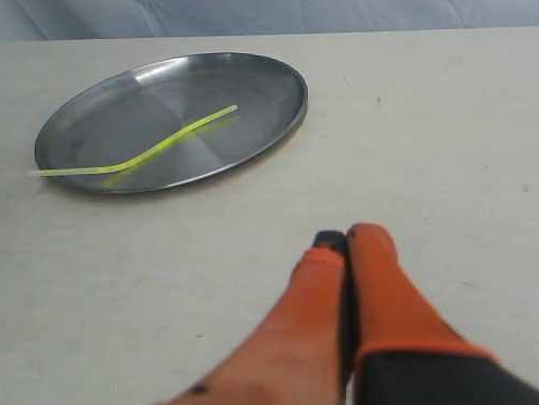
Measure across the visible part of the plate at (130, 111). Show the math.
Real size ≈ 26.1 cm
Edges: (34, 156), (306, 89)
Size in the image = √((306 - 34)² + (156 - 89)²) = 280 px
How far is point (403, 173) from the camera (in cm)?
44.7
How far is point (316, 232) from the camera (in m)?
0.395
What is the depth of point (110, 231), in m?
0.419
